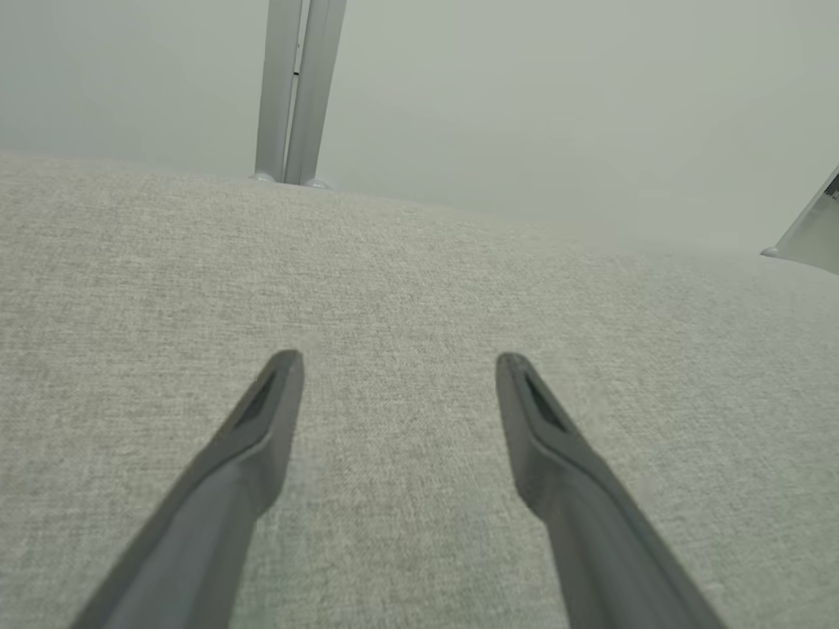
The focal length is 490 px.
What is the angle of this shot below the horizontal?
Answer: 33°
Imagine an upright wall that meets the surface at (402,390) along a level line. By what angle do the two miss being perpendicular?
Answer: 0°
